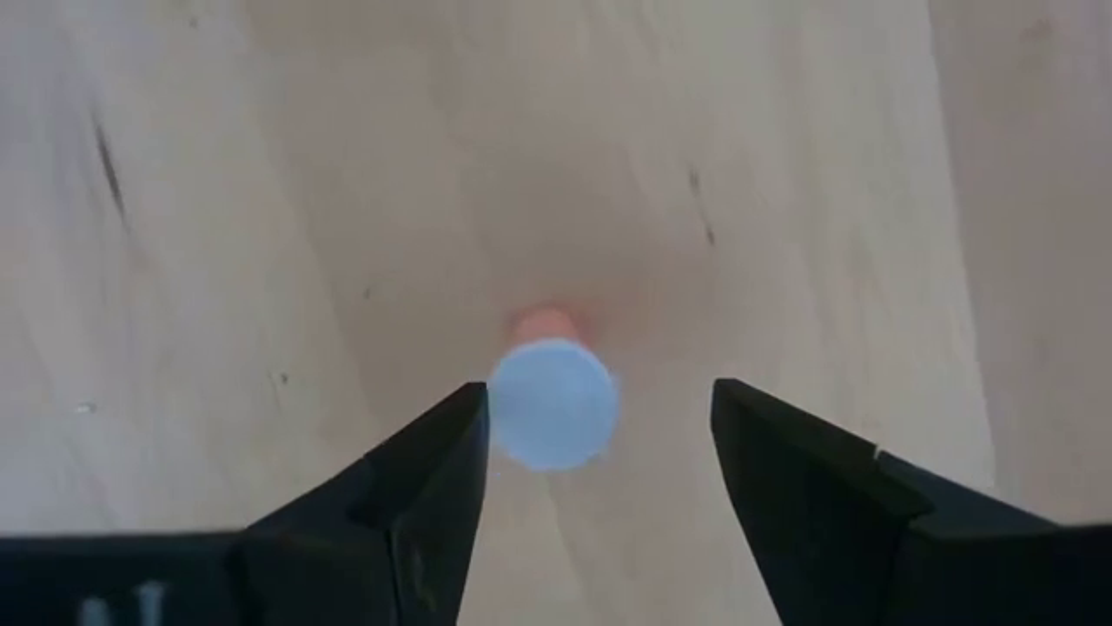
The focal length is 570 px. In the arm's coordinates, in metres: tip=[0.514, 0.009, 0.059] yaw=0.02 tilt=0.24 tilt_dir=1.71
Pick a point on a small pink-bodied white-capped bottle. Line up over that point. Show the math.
Small pink-bodied white-capped bottle: at (555, 400)
Spot straight below the gripper: (608, 392)
Error right in the image ~ -0.012 m
Error up in the image ~ -0.002 m
Image right, in the arm's axes = (cos(yaw), sin(yaw)) = (cos(0.02), sin(0.02)) = (1.000, 0.020)
Image up, in the arm's axes = (-sin(yaw), cos(yaw)) = (-0.020, 1.000)
Move = error right * image right + error up * image up = -0.012 * (1.000, 0.020) + (-0.002) * (-0.020, 1.000) = (-0.012, -0.002) m
New position = tip + move = (0.514, 0.009) + (-0.012, -0.002) = (0.502, 0.007) m
Distance to move = sqrt((-0.012)**2 + (-0.002)**2) = 0.012 m
Already lined up (within 0.02 m)? 0.012 < 0.02, so yes
